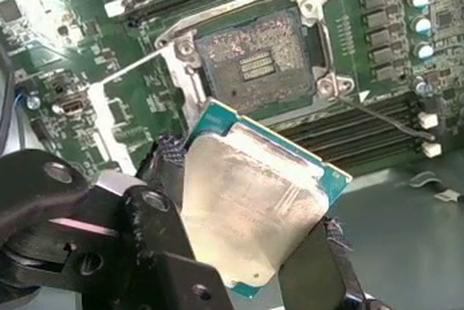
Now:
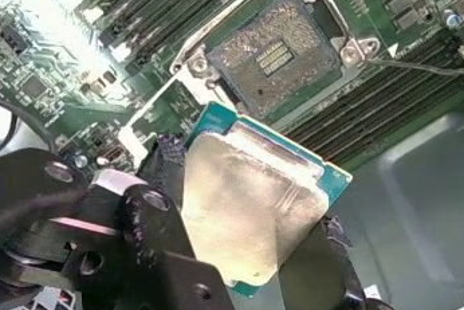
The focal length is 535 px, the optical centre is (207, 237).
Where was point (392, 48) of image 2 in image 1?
[362, 94]
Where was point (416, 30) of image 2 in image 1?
[388, 85]
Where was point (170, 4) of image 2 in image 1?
out of view
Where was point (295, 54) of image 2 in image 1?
[277, 69]
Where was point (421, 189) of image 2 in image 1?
[352, 229]
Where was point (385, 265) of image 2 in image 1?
hidden
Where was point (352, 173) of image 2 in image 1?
hidden
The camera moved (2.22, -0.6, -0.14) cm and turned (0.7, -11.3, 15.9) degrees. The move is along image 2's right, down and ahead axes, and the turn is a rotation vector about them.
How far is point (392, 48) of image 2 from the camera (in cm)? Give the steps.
Same point in image 1: (362, 94)
Lens distortion: small
Without the rotation = (362, 94) rotated by (-0.7, 11.3, -15.9) degrees = (433, 36)
Disparity in x = 433 - 392 = 41 px
Pixels from centre = 433 - 207 = 226 px
Depth = (focal length * move right - pixels from centre * move ahead) / disparity = (535 * 2.22 - 226 * (-0.14)) / 41 = (1187.7 - (-31.64)) / 41 = 1219.34 / 41 = 29.7 cm
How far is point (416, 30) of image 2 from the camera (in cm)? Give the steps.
Same point in image 1: (388, 85)
Lens distortion: small
Without the rotation = (388, 85) rotated by (-0.7, 11.3, -15.9) degrees = (459, 17)
Disparity in x = 459 - 416 = 43 px
Pixels from centre = 459 - 207 = 252 px
Depth = (focal length * move right - pixels from centre * move ahead) / disparity = (535 * 2.22 - 252 * (-0.14)) / 43 = (1187.7 - (-35.28)) / 43 = 1222.98 / 43 = 28.4 cm
